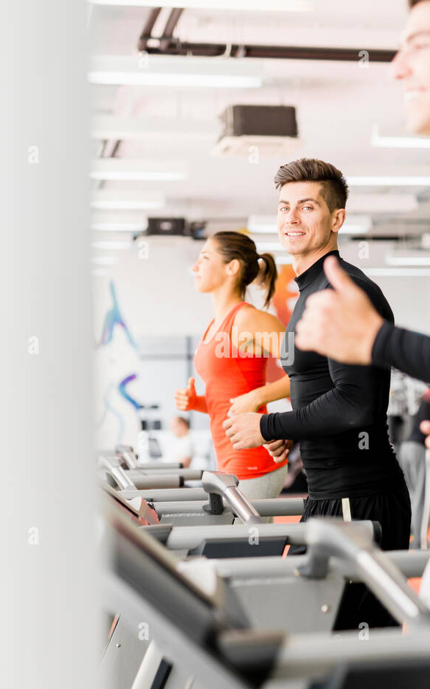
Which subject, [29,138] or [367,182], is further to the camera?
[367,182]

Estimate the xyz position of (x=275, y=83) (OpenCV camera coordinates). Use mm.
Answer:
(483, -2080, 8431)

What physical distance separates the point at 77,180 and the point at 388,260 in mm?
12306

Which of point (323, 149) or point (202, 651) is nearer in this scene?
point (202, 651)

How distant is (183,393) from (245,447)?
1028 mm

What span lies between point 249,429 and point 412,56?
1.40 metres

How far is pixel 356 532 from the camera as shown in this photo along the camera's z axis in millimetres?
1419

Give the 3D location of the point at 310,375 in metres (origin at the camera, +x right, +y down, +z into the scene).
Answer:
(0.22, 0.07, 2.45)

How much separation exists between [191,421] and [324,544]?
41.2ft

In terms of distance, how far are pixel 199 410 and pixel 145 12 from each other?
151 inches

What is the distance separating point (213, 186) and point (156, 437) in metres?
2.90

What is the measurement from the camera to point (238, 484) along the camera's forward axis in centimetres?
324

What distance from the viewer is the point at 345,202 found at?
2581 millimetres

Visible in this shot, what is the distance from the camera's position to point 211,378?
3.27m

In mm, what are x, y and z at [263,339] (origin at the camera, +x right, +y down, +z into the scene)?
(147, -16, 3155)

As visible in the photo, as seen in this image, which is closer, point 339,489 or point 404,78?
point 404,78

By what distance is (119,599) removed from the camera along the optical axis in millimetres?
1069

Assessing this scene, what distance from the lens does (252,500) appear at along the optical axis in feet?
9.26

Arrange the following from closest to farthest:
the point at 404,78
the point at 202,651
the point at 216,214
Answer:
the point at 202,651 → the point at 404,78 → the point at 216,214

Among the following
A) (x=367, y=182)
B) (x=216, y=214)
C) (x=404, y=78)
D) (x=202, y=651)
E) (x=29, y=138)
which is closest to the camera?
(x=29, y=138)

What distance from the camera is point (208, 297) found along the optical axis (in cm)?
1348

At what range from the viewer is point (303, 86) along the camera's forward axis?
8477 mm

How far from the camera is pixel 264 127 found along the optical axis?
7.27 metres
